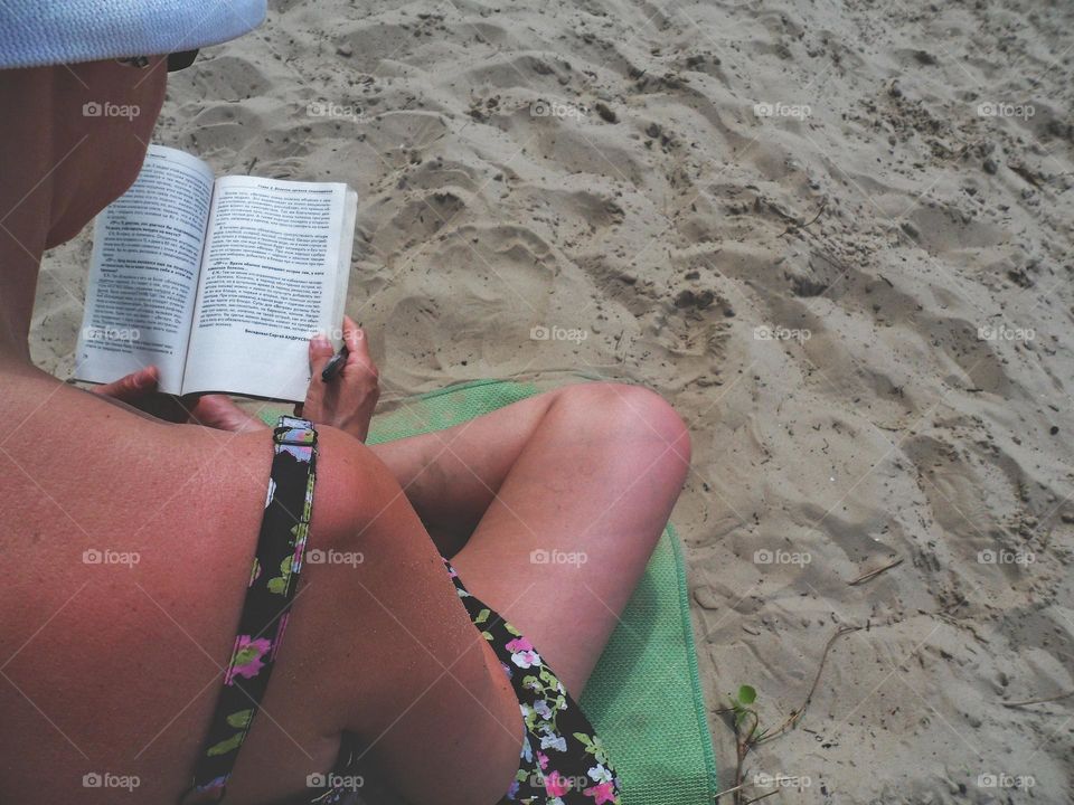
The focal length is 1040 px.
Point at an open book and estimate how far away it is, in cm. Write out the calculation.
Position in the image: (216, 280)
Edge pixels: (86, 313), (352, 244)
Size in the image = sqrt((352 - 86)**2 + (313 - 244)**2) = 275 px
True size ~ 24.3 cm
Depth = focal length * true size / size in the image = 1040 * 24.3 / 275 = 91.9 cm
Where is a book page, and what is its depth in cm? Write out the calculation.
Position in the image: (147, 273)
Edge pixels: (118, 378), (176, 150)
Size in the image = sqrt((176 - 118)**2 + (378 - 150)**2) = 235 px
True size ~ 20.6 cm
Depth = focal length * true size / size in the image = 1040 * 20.6 / 235 = 91.2 cm
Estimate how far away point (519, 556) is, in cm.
79.7
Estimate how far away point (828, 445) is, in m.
1.067
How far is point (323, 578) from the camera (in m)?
0.552
